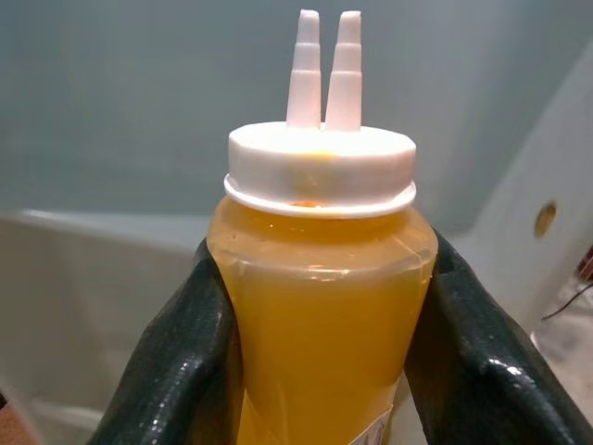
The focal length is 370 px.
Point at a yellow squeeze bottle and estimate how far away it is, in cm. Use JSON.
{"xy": [321, 246], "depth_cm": 6.0}
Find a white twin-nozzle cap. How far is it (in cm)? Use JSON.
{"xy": [306, 167], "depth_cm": 5.7}
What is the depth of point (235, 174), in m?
0.06
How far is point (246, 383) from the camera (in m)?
0.07
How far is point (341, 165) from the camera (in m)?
0.06
